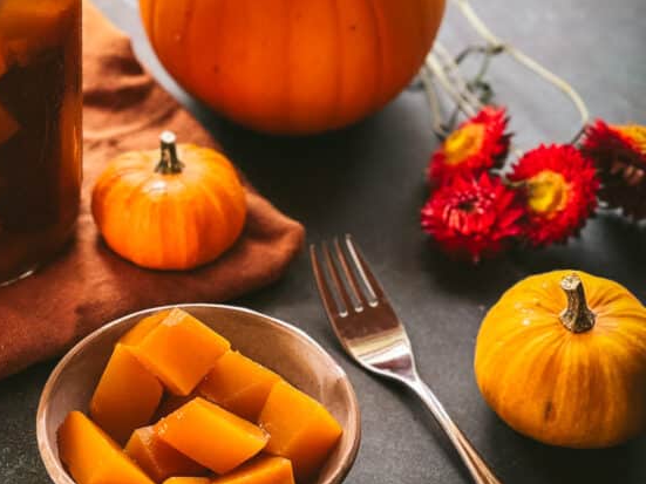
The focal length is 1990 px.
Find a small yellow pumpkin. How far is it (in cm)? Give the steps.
Pixel: (169, 205)
Endpoints: (93, 206), (244, 205)
Size in the image = sqrt((244 - 93)**2 + (206 - 205)**2) = 151 px
Real size ~ 5.2 cm
Depth = focal length * real size / size in the image = 1990 * 5.2 / 151 = 68.5 cm
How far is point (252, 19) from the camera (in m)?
0.710
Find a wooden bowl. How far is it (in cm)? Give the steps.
Pixel: (249, 342)
Endpoints: (38, 445), (359, 410)
Size in the image = sqrt((359 - 38)**2 + (445 - 410)**2) = 323 px
Real size ~ 9.8 cm
Depth = focal length * real size / size in the image = 1990 * 9.8 / 323 = 60.4 cm
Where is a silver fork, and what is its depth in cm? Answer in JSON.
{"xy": [395, 362], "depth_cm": 65.8}
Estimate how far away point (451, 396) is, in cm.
65.4
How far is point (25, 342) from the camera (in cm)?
65.4
